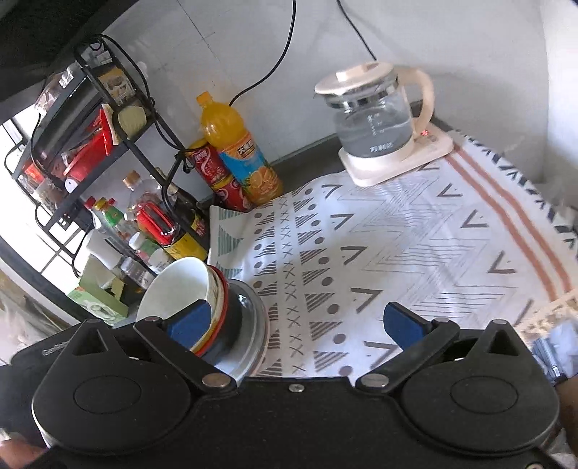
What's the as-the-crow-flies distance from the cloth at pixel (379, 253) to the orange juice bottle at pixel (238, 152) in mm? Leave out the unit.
327
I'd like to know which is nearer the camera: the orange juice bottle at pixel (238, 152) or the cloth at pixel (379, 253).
cloth
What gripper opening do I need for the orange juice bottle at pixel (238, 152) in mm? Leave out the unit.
77
